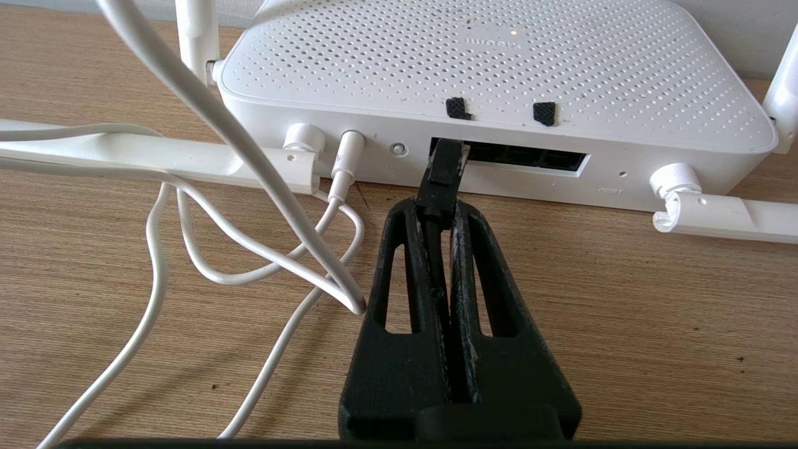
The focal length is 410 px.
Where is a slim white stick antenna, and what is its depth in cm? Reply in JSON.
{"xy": [197, 28], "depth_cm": 15.0}
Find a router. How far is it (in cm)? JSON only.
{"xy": [353, 64], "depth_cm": 14.3}
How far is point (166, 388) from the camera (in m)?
0.111
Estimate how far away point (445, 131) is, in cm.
13.4
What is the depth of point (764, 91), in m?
0.216
